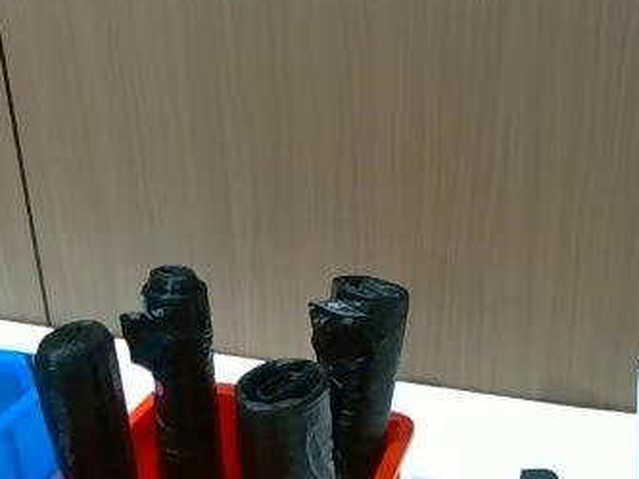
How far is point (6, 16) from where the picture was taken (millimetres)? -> 671 mm
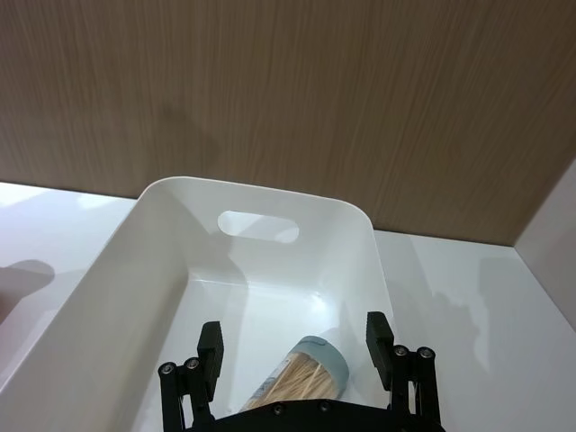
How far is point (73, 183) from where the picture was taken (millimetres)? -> 469 mm
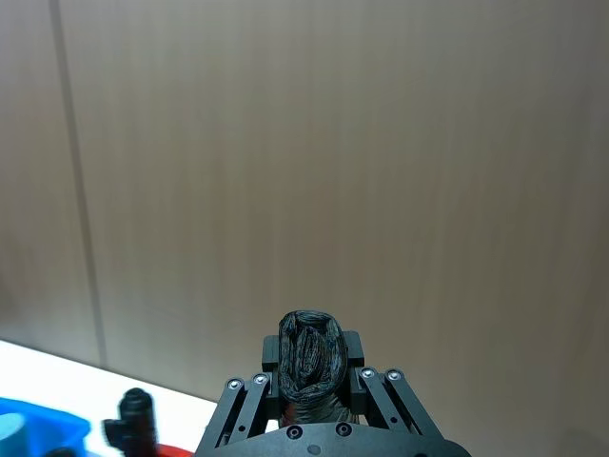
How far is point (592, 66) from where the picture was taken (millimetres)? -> 359 mm
